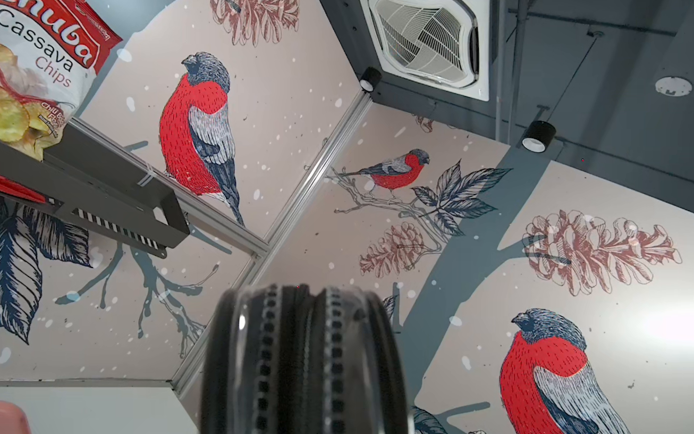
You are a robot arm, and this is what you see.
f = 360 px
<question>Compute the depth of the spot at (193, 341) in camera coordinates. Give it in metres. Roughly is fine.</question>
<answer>About 0.96m.</answer>
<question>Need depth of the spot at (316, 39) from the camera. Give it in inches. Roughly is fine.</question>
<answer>About 35in.</answer>
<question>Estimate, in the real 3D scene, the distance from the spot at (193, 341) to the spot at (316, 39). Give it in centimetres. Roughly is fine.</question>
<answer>It's about 82cm.</answer>
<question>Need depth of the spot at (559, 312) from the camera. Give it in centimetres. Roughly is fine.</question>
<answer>That's 76cm.</answer>
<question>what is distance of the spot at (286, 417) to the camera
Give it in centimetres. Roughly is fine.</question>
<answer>It's about 7cm away.</answer>
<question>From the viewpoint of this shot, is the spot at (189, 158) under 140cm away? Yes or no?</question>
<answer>Yes</answer>
